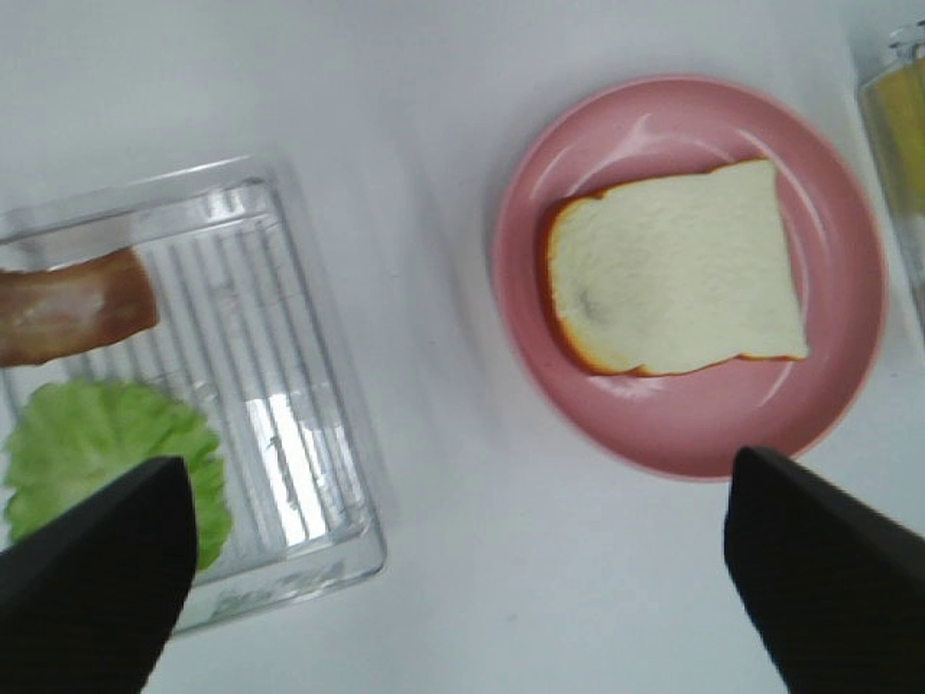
**Question:** If this photo were rotated 180 degrees, which side of the slice near (x=667, y=271) would the bacon strip near (x=81, y=307) be on: left or right?
**Answer:** right

**Question:** Sweeping your gaze from the left side of the picture, which of the bacon strip near (x=81, y=307) or the slice near (x=667, y=271) would you notice later?
**Answer:** the slice

